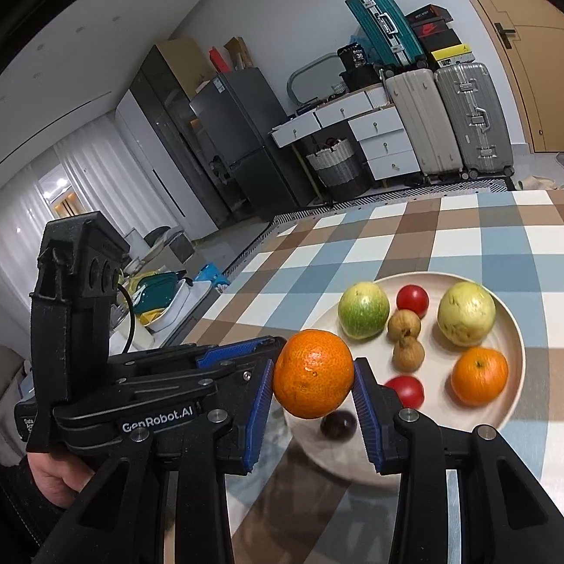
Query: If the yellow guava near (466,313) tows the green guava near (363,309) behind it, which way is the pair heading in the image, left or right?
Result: right
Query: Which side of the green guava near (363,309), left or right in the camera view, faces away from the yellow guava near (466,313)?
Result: left
